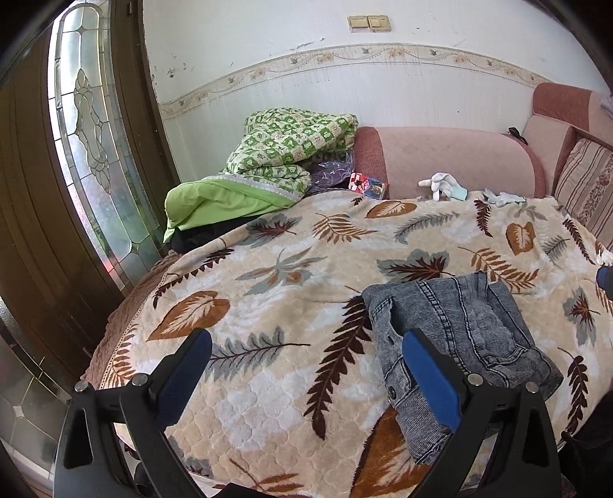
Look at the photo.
The distance between the lens and the small red box at (366, 184) is 689 mm.
Seen from the camera, the lime pillow at (218, 199) lies further off than the leaf-patterned blanket at (291, 268) by about 136 mm.
The spot at pixel (172, 246) appears at a camera distance of 596 mm.
Looking through the camera, the spot at pixel (242, 380) is about 262 mm away.
The depth of the spot at pixel (223, 138) is 964 mm.
Seen from the camera, of the spot at pixel (384, 231) and the spot at pixel (423, 180) the further one is the spot at pixel (423, 180).
The z-distance from the camera to the green checked quilt at (291, 149) is 641 mm.
The distance between the lens and the spot at pixel (312, 76) is 745 mm.
